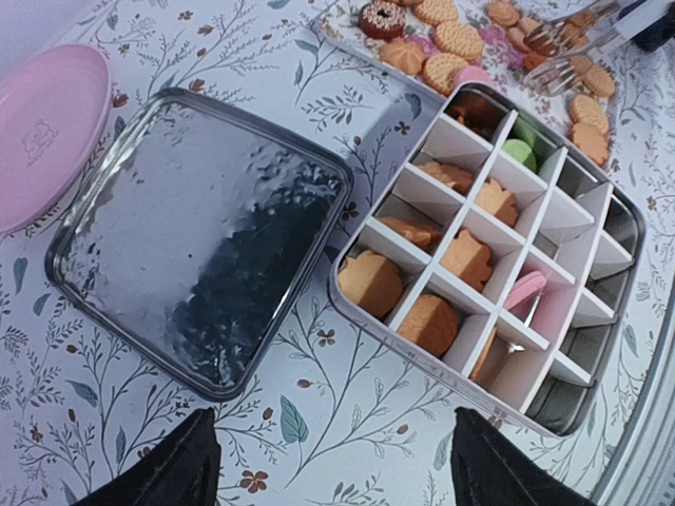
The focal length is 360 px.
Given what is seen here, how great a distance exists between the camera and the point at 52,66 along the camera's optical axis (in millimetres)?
256

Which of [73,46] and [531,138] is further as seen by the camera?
[73,46]

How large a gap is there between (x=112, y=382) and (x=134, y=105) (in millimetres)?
225

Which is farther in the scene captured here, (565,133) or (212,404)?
(565,133)

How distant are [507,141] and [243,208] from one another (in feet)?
0.64

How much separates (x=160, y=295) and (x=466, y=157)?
8.95 inches

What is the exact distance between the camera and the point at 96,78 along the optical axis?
258 mm

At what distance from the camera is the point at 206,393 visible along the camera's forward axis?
8.12 inches

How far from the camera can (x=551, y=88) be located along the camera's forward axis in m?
0.28

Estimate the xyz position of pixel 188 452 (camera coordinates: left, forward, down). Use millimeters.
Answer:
(35, 71, 48)

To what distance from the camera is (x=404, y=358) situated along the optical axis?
22.3 cm

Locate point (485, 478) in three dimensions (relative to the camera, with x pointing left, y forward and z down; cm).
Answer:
(-3.6, 6.9, 5.5)

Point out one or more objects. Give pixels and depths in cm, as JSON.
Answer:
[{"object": "pink plate", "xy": [42, 127], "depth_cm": 24.9}, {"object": "flat metal lid", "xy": [200, 237], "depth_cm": 23.4}]

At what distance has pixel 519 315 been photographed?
0.21 meters

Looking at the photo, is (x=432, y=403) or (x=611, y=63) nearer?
(x=432, y=403)

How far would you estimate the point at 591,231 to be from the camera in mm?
205

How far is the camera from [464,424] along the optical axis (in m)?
0.08

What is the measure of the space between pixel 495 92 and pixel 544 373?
7.32 inches
